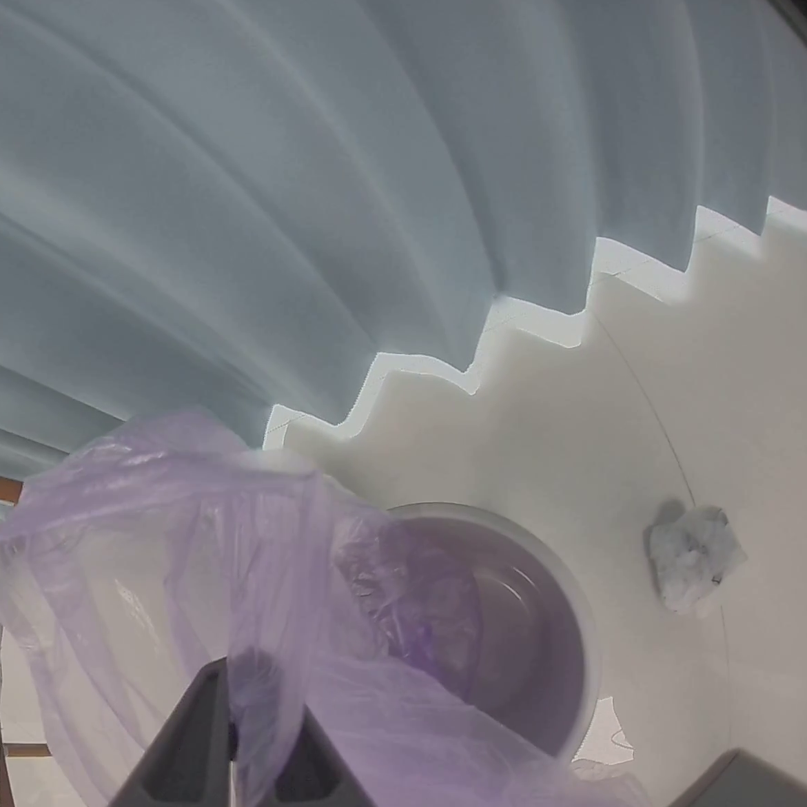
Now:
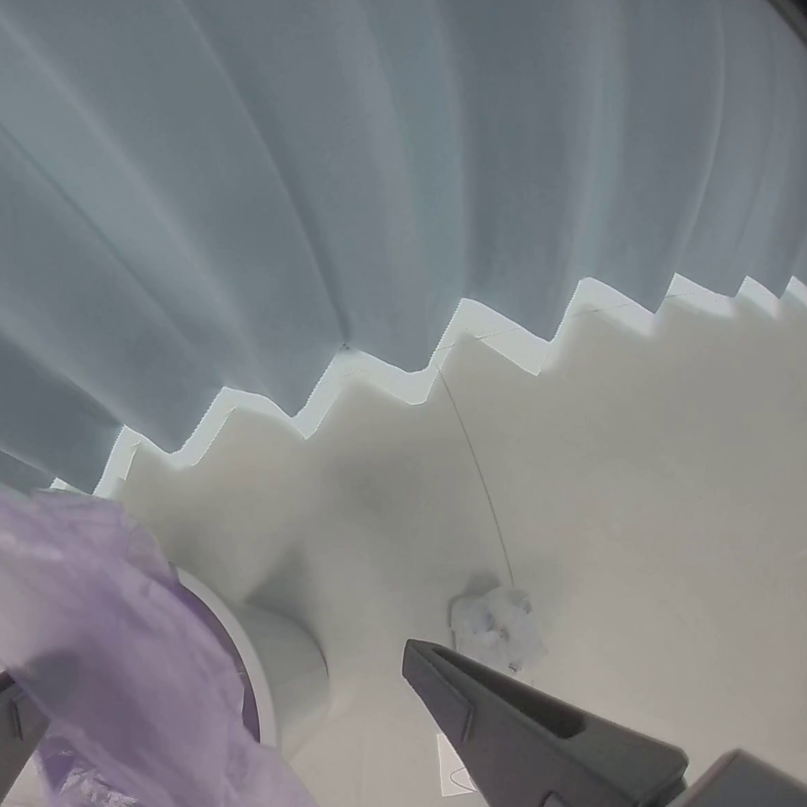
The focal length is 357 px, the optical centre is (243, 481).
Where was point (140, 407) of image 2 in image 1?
[308, 377]
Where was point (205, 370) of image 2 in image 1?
[363, 336]
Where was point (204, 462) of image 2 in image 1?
[367, 430]
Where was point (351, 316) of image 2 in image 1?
[508, 265]
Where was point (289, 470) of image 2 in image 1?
[465, 424]
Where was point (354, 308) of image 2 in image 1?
[511, 255]
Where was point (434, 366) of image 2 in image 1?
[588, 307]
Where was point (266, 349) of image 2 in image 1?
[444, 301]
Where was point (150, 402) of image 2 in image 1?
[319, 372]
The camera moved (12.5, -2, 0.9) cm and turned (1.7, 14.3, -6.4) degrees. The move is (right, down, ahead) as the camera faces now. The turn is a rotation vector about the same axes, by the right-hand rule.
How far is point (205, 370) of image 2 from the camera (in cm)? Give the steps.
Match in image 1: (363, 336)
Lens distortion: too large to triangulate
Depth ≈ 51.6 cm
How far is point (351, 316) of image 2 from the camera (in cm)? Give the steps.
Match in image 1: (508, 265)
Lens distortion: too large to triangulate
Depth ≈ 40.7 cm
